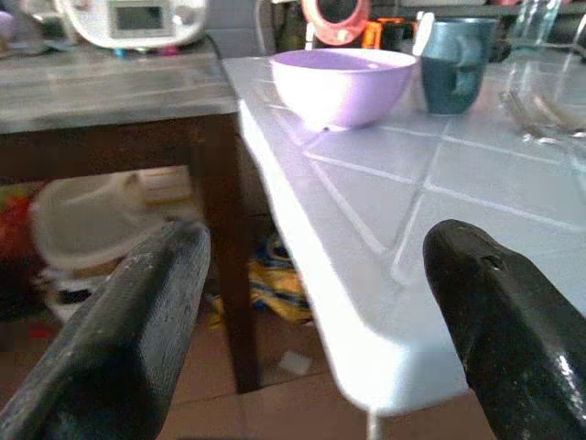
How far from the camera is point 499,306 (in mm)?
67

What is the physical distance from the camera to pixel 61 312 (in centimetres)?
88.1

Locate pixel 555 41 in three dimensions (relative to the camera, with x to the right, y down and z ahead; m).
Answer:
(0.582, -0.397, 0.845)

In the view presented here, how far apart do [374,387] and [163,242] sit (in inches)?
4.81

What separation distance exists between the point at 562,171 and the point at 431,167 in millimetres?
100

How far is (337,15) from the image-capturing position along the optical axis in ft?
2.46

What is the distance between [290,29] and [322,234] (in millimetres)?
884

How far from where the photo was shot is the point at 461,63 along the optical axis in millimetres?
368

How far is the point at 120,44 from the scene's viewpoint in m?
0.75

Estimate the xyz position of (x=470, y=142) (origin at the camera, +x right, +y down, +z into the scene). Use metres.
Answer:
(0.156, -0.068, 0.337)

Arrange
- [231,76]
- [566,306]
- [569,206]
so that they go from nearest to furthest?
[566,306]
[569,206]
[231,76]

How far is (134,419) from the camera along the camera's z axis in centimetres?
6.1

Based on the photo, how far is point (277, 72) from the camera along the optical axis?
1.177 ft

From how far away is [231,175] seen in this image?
56.7 centimetres

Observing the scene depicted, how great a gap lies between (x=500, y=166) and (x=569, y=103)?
0.807 ft

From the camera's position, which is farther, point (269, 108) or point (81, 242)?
point (81, 242)

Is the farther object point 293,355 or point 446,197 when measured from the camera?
point 293,355

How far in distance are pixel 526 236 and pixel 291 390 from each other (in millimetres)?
828

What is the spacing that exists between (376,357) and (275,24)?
982 millimetres

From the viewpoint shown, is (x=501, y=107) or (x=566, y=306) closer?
(x=566, y=306)

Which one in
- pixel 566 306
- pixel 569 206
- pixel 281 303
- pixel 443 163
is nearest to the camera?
pixel 566 306

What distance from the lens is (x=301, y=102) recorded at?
0.36m

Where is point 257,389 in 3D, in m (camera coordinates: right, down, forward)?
(-0.098, 0.421, 0.913)
